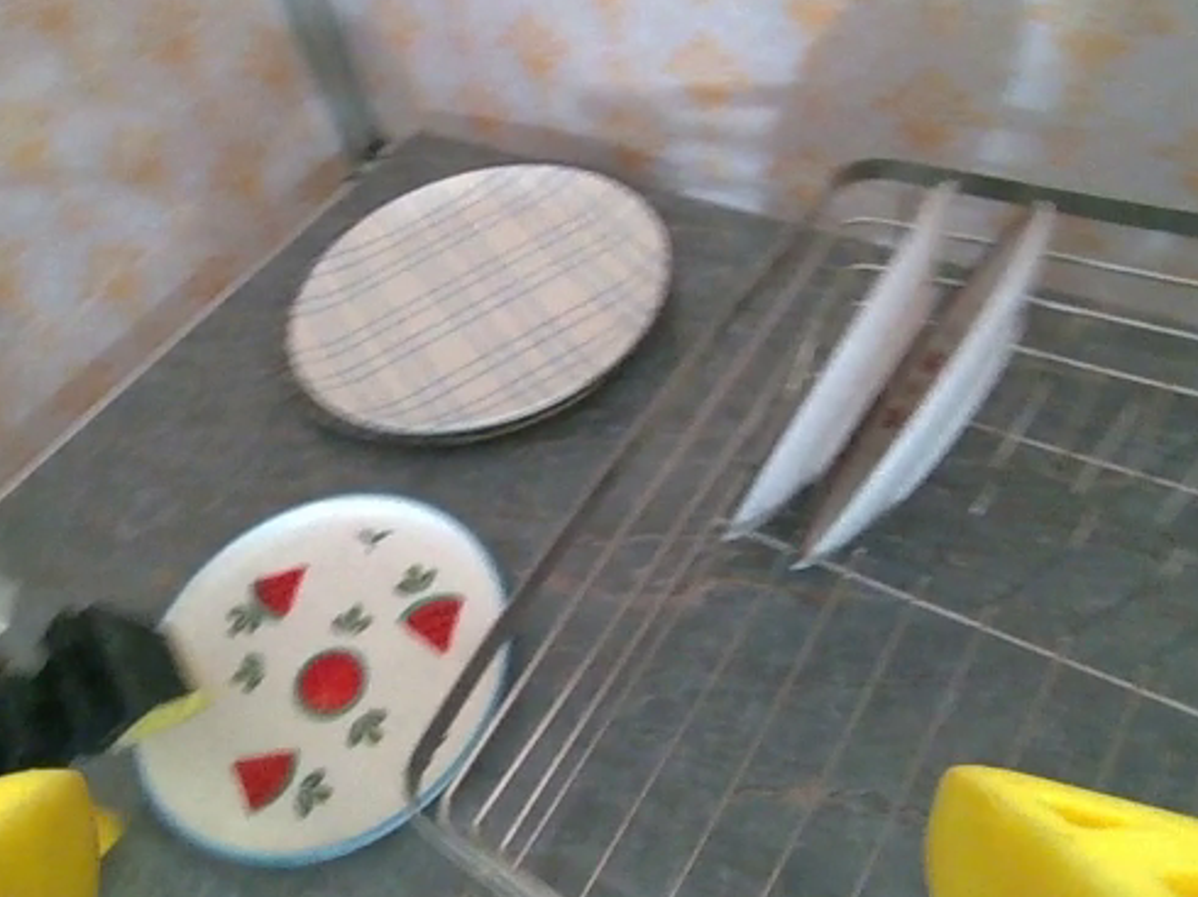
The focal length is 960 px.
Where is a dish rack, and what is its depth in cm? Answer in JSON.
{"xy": [729, 727], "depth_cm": 43.8}
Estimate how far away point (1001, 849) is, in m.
0.08
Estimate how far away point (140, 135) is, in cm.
72.7
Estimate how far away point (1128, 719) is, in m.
0.40
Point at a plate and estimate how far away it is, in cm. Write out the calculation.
Pixel: (333, 624)
Endpoints: (226, 857), (384, 497)
Span in the image = √((384 − 226)² + (857 − 497)²) = 393 px
True span ≈ 20.5 cm
Depth = focal length × true span / span in the image = 960 × 20.5 / 393 = 50.1 cm
